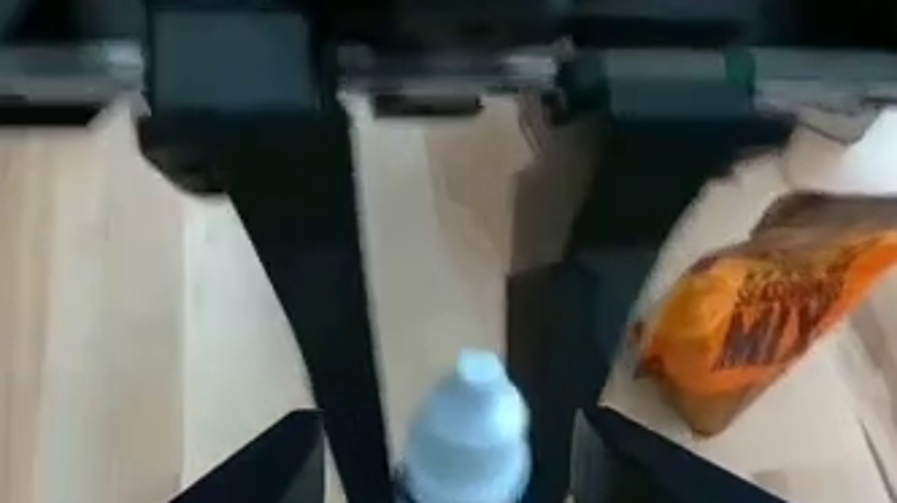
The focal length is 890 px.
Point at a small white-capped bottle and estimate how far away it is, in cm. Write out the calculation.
Pixel: (463, 461)
Endpoints: (403, 457), (526, 488)
Size in the image = √((526 − 403)² + (488 − 457)²) = 127 px
Real size ≈ 1.8 cm
Distance = focal length × real size ÷ size in the image = 890 × 1.8 ÷ 127 = 12.6 cm
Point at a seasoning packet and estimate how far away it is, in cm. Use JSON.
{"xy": [771, 288], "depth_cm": 23.6}
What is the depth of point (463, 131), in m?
0.340
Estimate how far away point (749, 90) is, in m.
0.129
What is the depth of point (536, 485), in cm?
13.6
